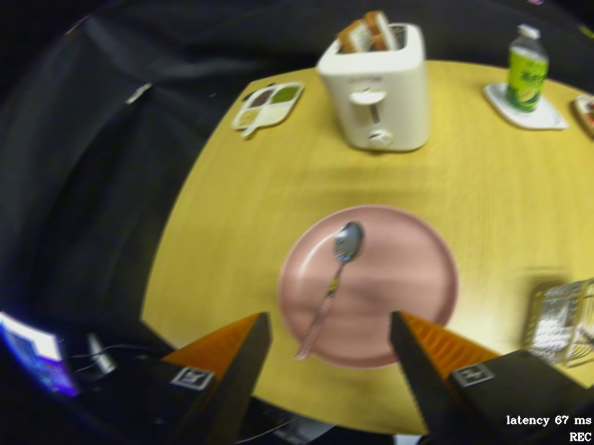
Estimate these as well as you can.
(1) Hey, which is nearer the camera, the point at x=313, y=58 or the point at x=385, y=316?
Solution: the point at x=385, y=316
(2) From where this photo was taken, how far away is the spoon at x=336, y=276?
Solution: ~0.273 metres
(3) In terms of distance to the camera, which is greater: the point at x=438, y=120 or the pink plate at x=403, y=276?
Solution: the point at x=438, y=120
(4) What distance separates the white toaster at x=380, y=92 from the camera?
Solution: ~0.215 metres
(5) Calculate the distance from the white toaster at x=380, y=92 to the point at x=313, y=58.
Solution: ~0.456 metres
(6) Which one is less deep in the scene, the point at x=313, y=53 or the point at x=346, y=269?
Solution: the point at x=346, y=269
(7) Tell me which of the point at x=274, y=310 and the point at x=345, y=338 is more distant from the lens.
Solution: the point at x=274, y=310
